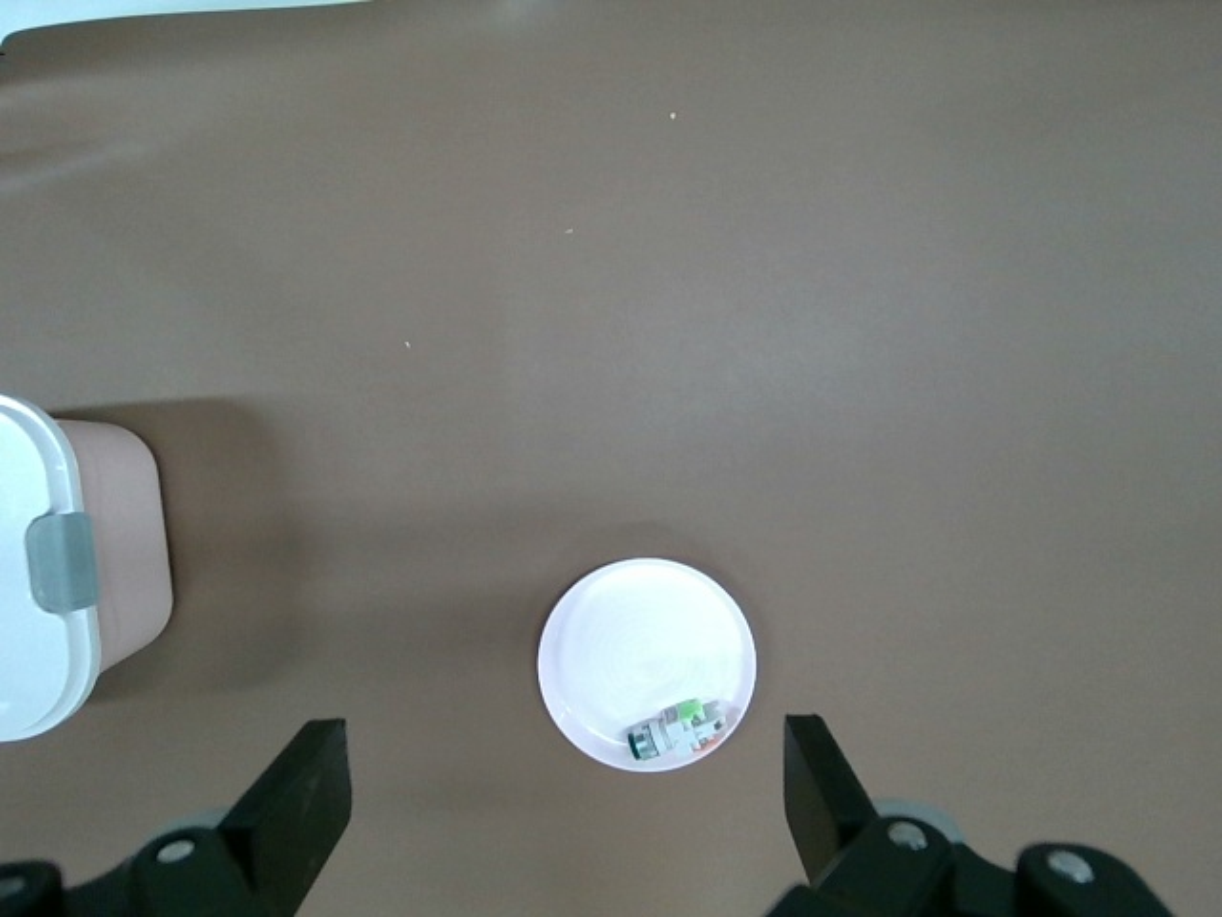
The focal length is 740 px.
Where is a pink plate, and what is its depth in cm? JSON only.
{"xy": [621, 640], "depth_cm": 63.1}
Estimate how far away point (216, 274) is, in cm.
62.8
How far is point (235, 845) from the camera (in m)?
0.112
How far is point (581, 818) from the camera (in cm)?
65.0
